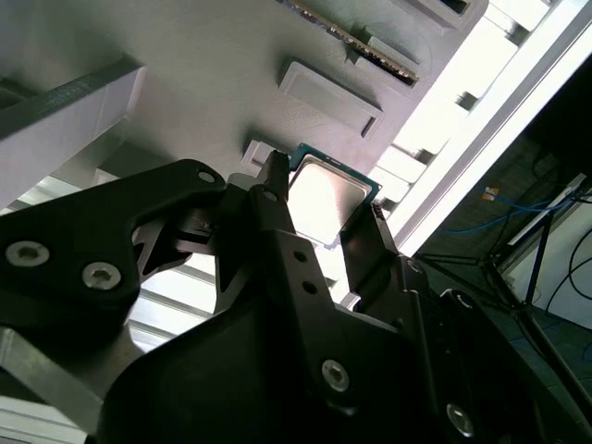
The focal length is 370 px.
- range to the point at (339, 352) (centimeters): 6.8
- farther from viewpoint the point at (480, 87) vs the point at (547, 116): point at (547, 116)
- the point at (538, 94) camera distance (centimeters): 21.1
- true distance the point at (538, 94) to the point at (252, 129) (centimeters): 16.8
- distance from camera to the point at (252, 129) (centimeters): 21.5
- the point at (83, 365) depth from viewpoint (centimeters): 6.1
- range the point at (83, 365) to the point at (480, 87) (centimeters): 22.9
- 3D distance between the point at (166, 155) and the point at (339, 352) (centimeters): 18.9
